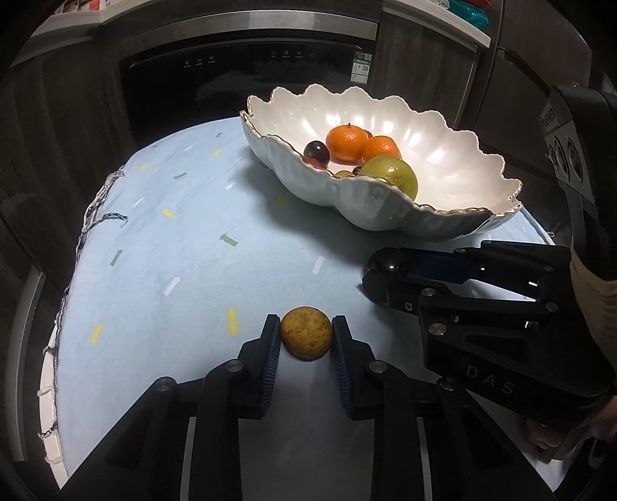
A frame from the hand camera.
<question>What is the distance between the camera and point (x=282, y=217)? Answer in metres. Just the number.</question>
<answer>0.180</answer>
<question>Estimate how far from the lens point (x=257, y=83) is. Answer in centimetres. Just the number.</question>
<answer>40.2</answer>
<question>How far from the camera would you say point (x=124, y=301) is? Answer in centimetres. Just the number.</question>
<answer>12.0</answer>
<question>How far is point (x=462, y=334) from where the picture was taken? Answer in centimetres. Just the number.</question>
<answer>6.8</answer>
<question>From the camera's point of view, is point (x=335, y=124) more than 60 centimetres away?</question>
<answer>No.</answer>
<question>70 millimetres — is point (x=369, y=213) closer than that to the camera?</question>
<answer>No.</answer>
